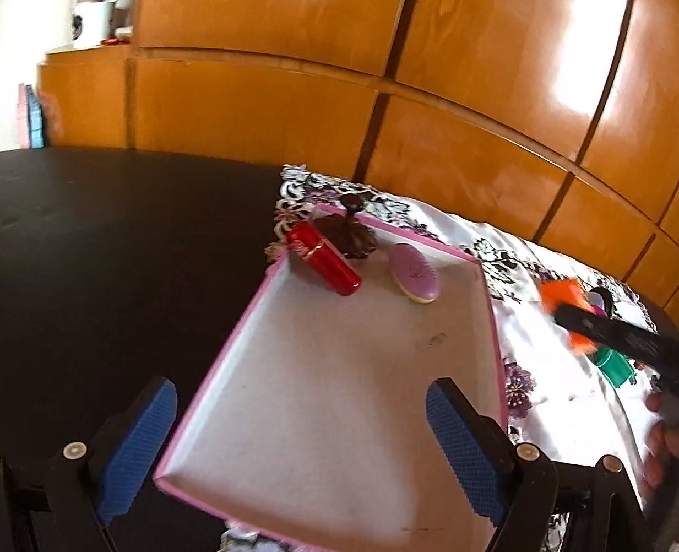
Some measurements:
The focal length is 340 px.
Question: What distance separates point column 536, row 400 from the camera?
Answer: approx. 25.3 centimeters

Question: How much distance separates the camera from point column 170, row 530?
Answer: approx. 12.0 centimeters

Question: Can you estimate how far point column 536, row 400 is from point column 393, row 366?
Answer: approx. 14.5 centimeters

